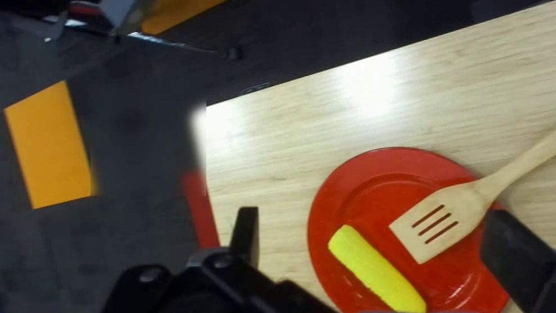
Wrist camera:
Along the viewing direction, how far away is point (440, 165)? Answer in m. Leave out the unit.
0.47
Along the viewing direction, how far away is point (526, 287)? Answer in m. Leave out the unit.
0.13
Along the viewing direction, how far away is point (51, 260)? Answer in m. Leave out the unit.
2.54
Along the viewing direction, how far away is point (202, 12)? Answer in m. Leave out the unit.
1.72
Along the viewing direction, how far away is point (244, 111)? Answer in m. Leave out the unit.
0.63
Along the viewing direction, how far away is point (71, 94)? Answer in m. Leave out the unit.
2.21
